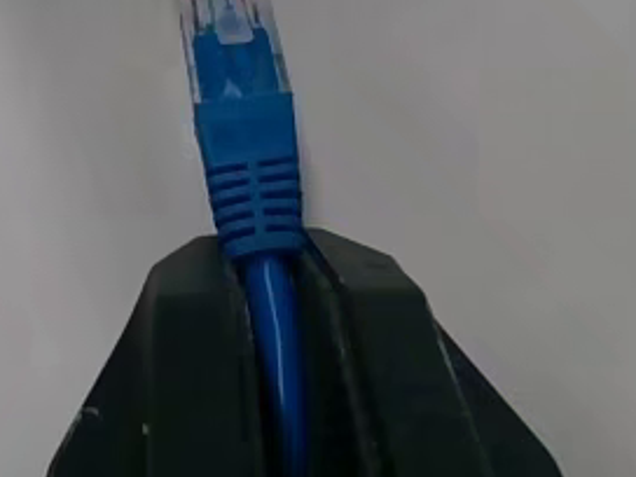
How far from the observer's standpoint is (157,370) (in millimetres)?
69

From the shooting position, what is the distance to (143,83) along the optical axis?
0.122m

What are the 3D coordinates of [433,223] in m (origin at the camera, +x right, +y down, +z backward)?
(0.014, -0.002, -0.119)

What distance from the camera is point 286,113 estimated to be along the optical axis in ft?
0.326

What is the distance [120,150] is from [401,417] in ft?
0.204

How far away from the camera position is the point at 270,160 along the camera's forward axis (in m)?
0.097

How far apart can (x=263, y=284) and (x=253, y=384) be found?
0.070ft

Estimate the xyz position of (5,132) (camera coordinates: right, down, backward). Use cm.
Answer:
(-4.1, -1.4, -11.6)

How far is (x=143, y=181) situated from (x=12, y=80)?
2.4 cm

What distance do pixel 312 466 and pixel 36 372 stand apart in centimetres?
3.8

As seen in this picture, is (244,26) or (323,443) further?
(244,26)

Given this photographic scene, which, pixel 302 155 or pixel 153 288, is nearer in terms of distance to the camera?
pixel 153 288

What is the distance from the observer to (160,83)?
0.401ft

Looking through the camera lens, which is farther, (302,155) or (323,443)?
(302,155)

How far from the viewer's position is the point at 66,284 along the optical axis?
108mm

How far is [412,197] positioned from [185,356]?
0.056 m

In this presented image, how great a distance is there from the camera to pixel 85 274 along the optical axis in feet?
0.357

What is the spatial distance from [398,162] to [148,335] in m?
0.057

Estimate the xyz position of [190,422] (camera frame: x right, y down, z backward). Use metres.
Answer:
(-0.009, 0.013, -0.066)

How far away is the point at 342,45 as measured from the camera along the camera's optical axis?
129mm

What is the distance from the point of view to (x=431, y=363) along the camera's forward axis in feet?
0.240
